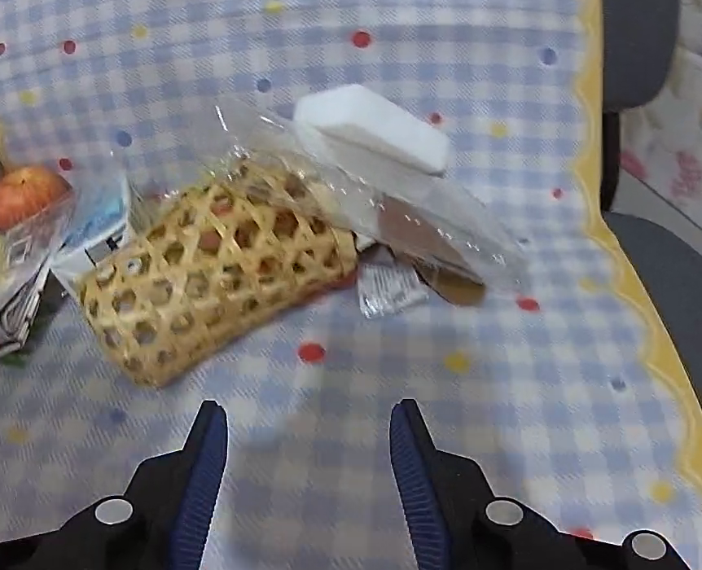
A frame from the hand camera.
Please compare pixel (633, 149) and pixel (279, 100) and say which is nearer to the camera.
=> pixel (279, 100)
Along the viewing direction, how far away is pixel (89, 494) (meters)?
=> ~0.198 metres
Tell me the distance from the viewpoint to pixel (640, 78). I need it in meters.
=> ~0.372 metres
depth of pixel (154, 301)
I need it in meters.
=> ~0.223 metres
